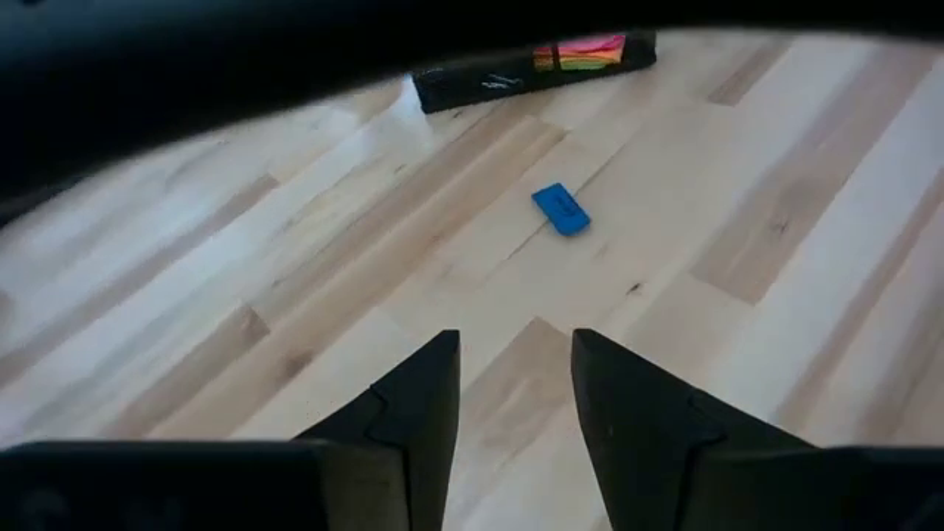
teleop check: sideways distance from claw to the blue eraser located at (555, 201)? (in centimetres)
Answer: Probably 4.3 centimetres right.
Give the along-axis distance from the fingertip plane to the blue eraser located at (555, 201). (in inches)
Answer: 8.8 inches forward.
